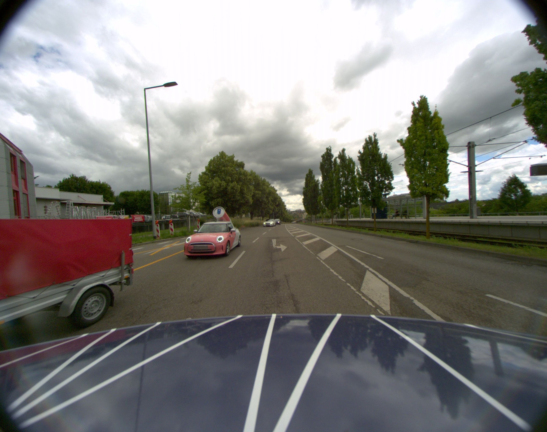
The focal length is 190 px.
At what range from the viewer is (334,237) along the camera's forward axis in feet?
46.9

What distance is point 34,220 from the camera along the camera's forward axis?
49.0ft

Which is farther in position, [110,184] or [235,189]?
[110,184]

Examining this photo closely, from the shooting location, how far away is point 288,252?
29.1 ft

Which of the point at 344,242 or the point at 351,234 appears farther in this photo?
the point at 351,234

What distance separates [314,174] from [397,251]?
123 ft

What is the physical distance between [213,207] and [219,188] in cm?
322

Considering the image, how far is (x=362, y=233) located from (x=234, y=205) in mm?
18202

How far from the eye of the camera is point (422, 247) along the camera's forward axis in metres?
9.01

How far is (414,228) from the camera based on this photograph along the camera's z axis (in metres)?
19.5

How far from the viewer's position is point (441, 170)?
10.1 metres

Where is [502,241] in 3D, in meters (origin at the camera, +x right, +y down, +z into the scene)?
(13.03, 1.33, 10.98)

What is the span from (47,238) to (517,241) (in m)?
18.6

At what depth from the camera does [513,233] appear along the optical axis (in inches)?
455

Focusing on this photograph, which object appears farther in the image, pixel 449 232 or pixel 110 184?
pixel 110 184

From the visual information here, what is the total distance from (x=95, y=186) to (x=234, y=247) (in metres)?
74.0

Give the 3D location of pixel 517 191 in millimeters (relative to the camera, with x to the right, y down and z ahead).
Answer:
(29205, -3151, 23096)

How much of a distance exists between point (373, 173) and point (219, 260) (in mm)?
13719

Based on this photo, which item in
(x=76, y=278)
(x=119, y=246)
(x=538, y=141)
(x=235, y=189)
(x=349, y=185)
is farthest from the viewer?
(x=235, y=189)

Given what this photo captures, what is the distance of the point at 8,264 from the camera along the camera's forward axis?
2.14m

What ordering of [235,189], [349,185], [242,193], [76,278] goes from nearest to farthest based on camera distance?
[76,278], [349,185], [235,189], [242,193]

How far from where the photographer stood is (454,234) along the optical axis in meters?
15.0

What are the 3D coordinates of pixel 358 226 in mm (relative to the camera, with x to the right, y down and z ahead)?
(13368, 1268, 30536)
